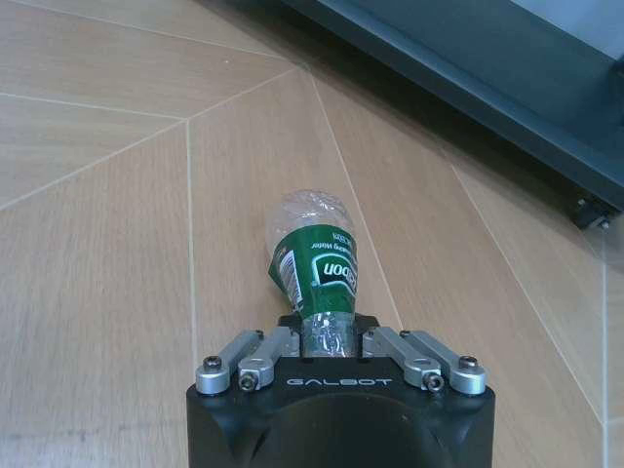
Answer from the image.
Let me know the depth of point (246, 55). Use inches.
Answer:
Around 16.2 inches
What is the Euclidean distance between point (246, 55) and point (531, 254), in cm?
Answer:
Around 35.7 centimetres
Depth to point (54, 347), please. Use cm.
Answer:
Around 18.9 centimetres
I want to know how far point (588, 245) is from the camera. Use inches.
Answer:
Around 15.9 inches
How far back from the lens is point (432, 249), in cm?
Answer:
Around 32.3 centimetres
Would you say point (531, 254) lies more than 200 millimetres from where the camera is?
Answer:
Yes
